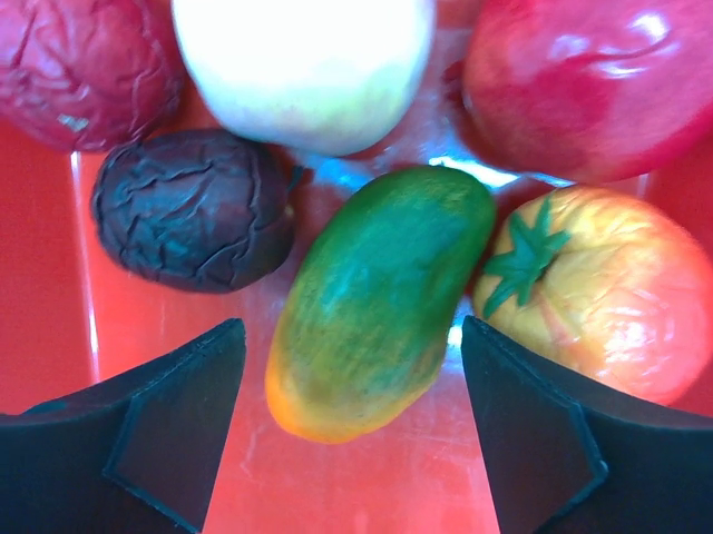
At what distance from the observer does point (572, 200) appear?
0.456 ft

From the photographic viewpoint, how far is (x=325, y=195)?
0.636ft

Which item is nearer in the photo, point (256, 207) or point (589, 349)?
point (589, 349)

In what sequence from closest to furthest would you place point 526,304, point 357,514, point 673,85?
1. point 673,85
2. point 526,304
3. point 357,514

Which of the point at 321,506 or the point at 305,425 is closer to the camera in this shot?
the point at 305,425

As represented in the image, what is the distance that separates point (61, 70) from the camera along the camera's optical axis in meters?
0.132

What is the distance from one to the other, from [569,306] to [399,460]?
0.138 metres

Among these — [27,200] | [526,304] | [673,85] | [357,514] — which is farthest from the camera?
[357,514]

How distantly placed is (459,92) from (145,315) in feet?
0.590

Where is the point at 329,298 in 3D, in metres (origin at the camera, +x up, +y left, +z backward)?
(-0.009, 0.009, -0.146)

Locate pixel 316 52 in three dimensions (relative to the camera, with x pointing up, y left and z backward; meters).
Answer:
(0.059, 0.011, -0.117)

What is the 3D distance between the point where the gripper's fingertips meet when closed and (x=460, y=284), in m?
0.041

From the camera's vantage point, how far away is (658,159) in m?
0.126

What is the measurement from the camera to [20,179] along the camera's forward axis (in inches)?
6.96

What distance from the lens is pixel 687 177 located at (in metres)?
0.158

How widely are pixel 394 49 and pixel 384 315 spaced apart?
80 mm

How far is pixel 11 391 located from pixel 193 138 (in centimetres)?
13.5

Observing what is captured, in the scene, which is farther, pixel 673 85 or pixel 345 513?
pixel 345 513

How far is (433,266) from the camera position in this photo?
0.147 metres

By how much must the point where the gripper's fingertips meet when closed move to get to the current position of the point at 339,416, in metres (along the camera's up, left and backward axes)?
(-0.030, 0.005, -0.001)

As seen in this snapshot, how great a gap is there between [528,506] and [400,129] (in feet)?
0.475

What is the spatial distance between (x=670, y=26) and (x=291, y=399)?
150mm

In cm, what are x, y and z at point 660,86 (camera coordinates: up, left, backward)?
(4.7, -7.7, -11.0)

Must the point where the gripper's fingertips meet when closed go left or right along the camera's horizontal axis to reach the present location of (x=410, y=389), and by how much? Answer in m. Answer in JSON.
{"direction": "right", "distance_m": 0.020}

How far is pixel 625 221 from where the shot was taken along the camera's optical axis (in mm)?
127

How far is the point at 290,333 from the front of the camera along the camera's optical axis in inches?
5.97

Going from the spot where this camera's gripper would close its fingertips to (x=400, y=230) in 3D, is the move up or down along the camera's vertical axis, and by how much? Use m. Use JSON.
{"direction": "up", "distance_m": 0.033}
